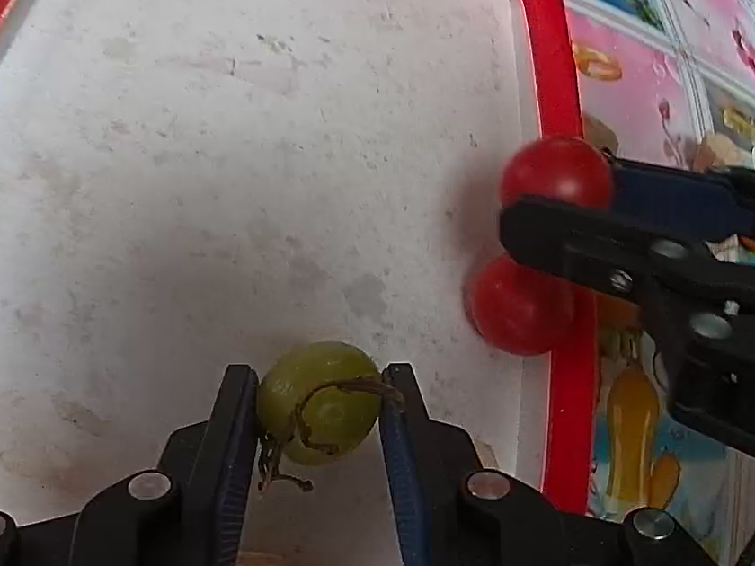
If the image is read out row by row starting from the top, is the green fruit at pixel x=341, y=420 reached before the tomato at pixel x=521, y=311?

No.

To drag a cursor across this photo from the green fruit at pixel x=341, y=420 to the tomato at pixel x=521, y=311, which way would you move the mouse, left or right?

Right.

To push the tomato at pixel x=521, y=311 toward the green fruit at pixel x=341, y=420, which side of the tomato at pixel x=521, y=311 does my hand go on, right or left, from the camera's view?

Right.

